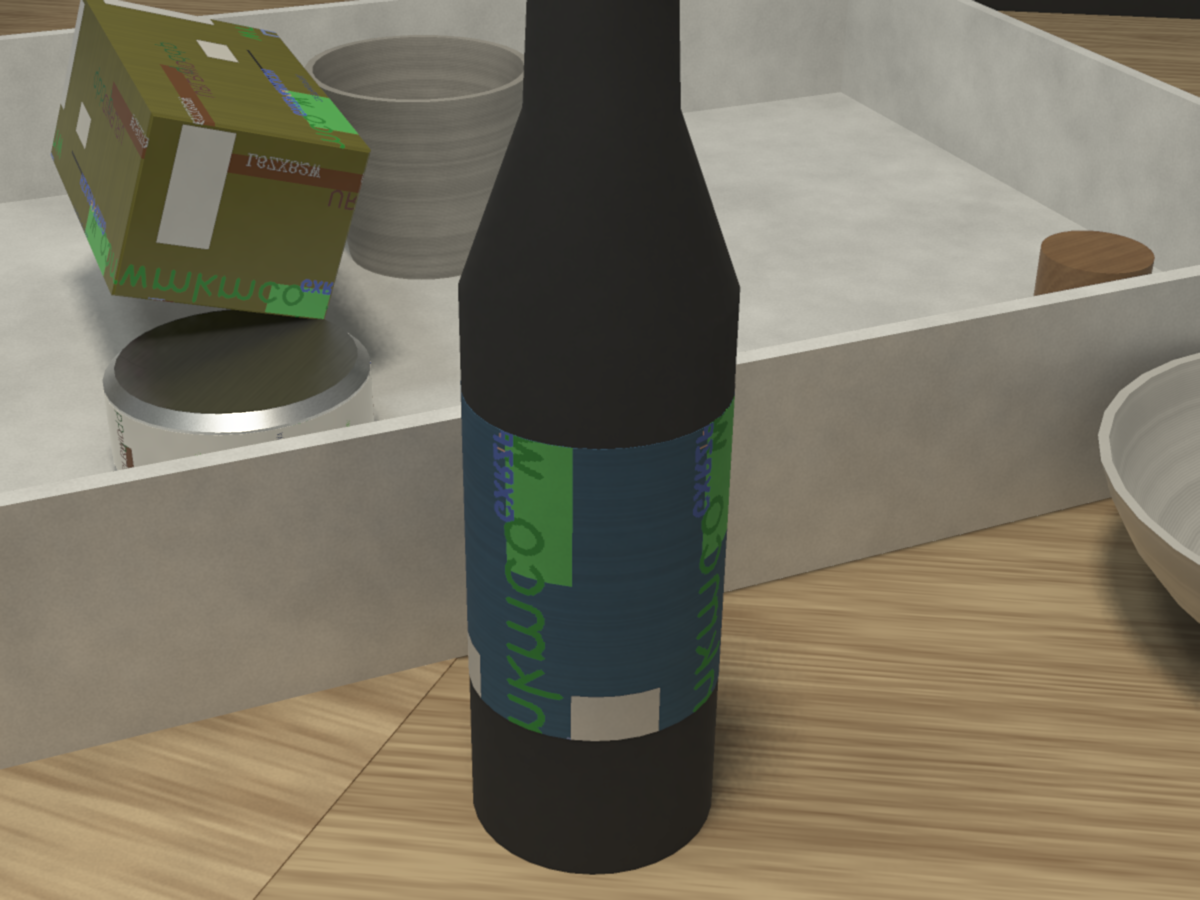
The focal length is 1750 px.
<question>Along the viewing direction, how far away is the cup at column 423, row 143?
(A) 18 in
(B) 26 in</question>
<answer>(B) 26 in</answer>
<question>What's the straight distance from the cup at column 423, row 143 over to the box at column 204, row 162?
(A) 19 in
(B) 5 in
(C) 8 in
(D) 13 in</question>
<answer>(B) 5 in</answer>
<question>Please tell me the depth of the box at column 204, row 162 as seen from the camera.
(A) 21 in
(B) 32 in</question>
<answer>(A) 21 in</answer>
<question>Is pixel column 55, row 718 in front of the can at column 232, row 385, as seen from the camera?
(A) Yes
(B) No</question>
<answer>(A) Yes</answer>
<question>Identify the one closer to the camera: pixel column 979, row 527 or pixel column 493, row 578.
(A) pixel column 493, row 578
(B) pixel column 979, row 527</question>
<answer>(A) pixel column 493, row 578</answer>
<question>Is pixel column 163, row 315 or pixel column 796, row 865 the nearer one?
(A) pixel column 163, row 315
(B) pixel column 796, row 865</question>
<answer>(B) pixel column 796, row 865</answer>
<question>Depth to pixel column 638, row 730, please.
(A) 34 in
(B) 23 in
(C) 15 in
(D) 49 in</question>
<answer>(C) 15 in</answer>
